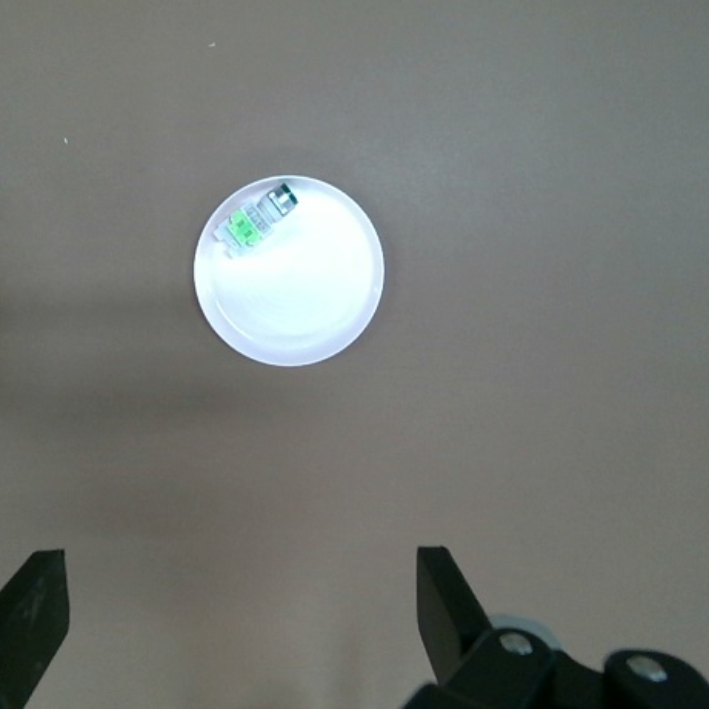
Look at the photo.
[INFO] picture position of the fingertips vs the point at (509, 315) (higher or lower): Lower
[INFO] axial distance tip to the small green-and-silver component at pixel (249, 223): 0.412 m
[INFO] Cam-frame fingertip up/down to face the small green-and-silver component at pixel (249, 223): Up
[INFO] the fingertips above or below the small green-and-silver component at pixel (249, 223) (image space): Below
